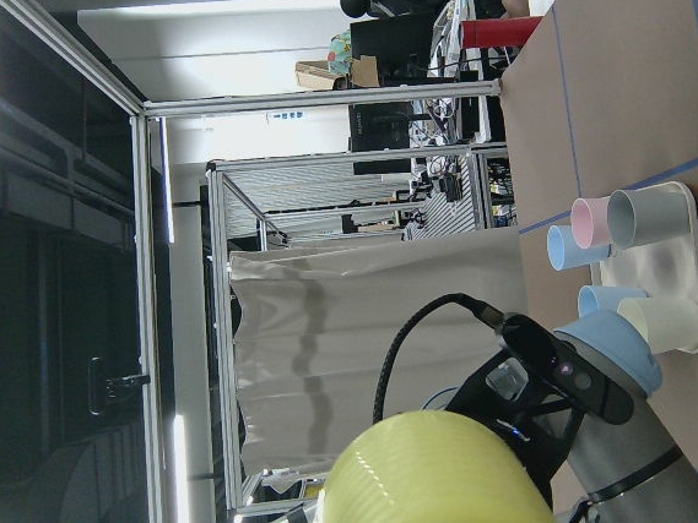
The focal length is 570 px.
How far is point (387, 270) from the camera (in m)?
1.963
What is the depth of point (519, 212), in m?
1.416
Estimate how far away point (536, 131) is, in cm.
124.6
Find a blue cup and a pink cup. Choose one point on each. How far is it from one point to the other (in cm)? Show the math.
Blue cup: pixel (593, 297), depth ≈ 83.6 cm
Pink cup: pixel (590, 211), depth ≈ 81.2 cm
Difference in the image plane ≈ 12.7 cm
Depth difference = 83.6 − 81.2 = 2.4 cm
Straight-line distance = √(difference in the image plane² + depth difference²) = √(12.7² + 2.4²) = 12.9 cm
